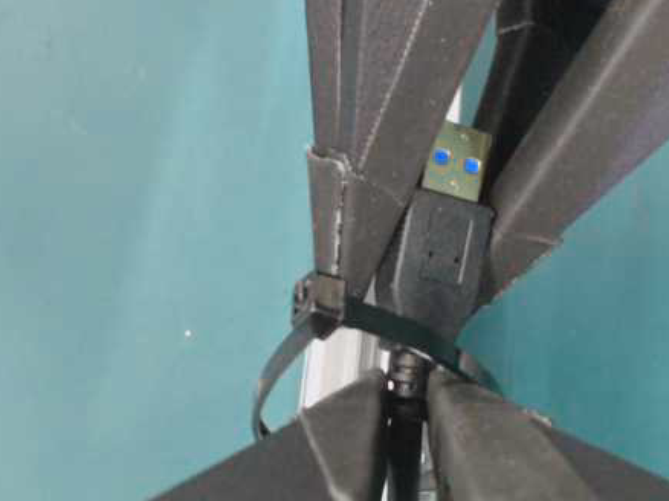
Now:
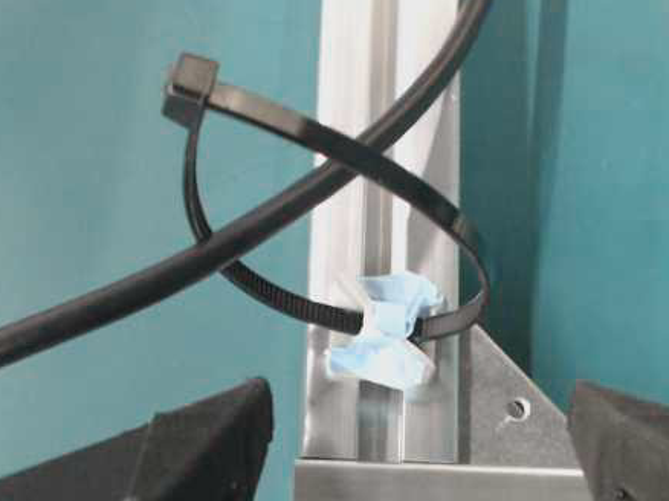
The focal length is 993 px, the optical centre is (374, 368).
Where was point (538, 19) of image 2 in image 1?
hidden
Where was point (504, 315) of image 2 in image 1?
hidden
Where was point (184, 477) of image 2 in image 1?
on the gripper
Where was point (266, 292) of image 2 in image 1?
moved
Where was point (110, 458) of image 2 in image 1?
on the gripper
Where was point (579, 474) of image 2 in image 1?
out of view
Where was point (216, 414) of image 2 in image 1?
on the gripper
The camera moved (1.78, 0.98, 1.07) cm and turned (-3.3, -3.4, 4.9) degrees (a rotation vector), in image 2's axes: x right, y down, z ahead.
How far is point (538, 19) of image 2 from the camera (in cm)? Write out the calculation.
In image 1: hidden, so can't triangulate
Estimated depth ≈ 24.6 cm
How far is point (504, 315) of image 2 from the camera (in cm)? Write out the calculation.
In image 1: hidden, so can't triangulate
Estimated depth ≈ 22.1 cm
